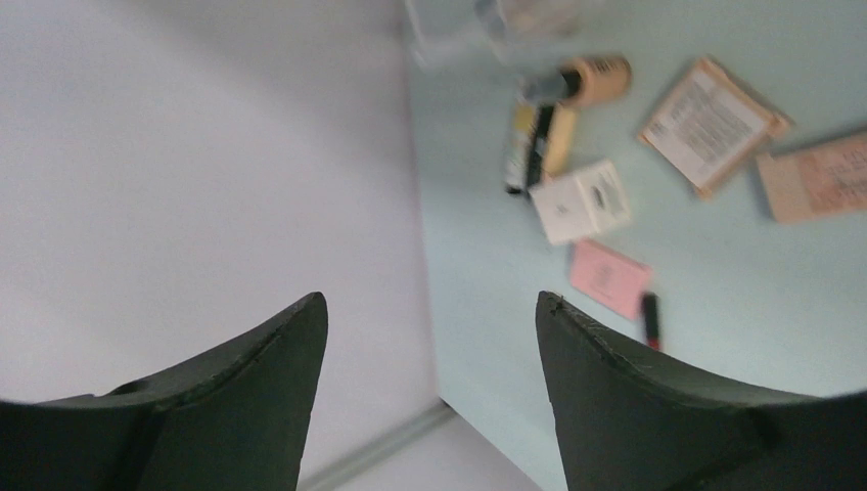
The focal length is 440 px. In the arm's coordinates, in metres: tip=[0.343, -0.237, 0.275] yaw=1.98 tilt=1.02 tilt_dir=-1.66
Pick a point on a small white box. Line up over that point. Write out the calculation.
Small white box: pixel (582, 205)
Going straight down, the gripper lands at: (756, 172)
Offset right in the image ≈ -0.100 m
Offset up in the image ≈ -0.046 m
Image right, in the arm's axes = (cos(yaw), sin(yaw)) = (cos(1.98), sin(1.98)) = (-0.398, 0.917)
Image up, in the arm's axes = (-sin(yaw), cos(yaw)) = (-0.917, -0.398)
Move = offset right * image right + offset up * image up = -0.100 * (-0.398, 0.917) + (-0.046) * (-0.917, -0.398) = (0.082, -0.073) m
Goal = tip + move = (0.343, -0.237) + (0.082, -0.073) = (0.425, -0.310) m
Distance to move = sqrt(0.082^2 + (-0.073)^2) = 0.110 m
Already lined up (within 0.02 m)? 0.110 >= 0.02, so no
